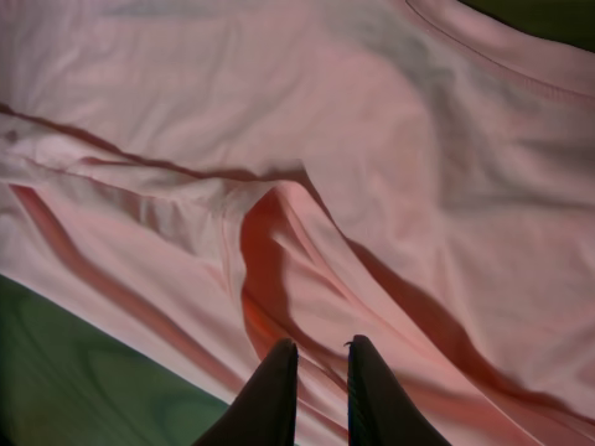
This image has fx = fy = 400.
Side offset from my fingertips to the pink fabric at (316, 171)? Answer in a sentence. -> Compared with the fingertips, the pink fabric sits off to the side by 0.004 metres left.
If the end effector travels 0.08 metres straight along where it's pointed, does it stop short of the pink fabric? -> Yes
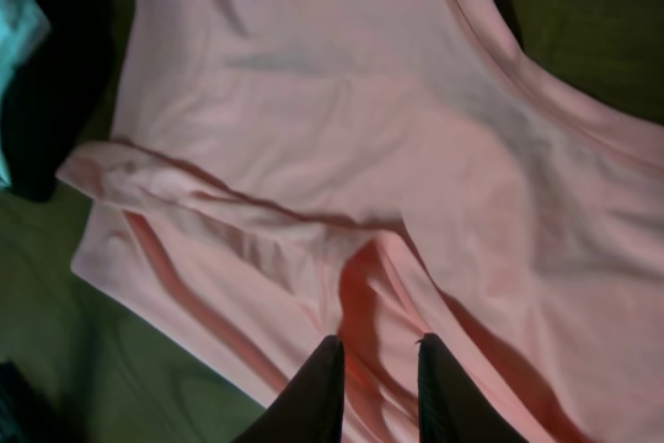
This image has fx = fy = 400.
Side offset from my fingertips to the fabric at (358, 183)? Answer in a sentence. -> Compared with the fingertips, the fabric at (358, 183) sits off to the side by 0.016 metres left.
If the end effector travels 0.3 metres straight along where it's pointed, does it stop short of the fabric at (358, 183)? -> No
